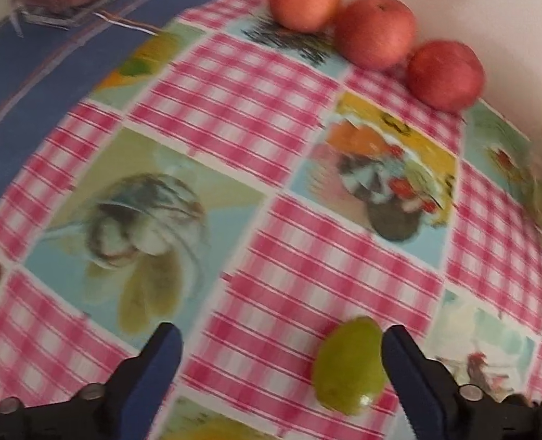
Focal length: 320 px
The spot at x=21, y=140 is how far from the camera? (in centimetres)
Answer: 18.5 centimetres
Depth difference? the spot at x=169, y=170 vs. the spot at x=100, y=267. (in centimetres)
Answer: 3.0 centimetres
What distance is the spot at x=388, y=81 from the camera at? (in centimetres)
Answer: 27.4 centimetres
Can you tell how far the spot at x=537, y=335 is from the camera? (in centimetres)
Answer: 18.3 centimetres
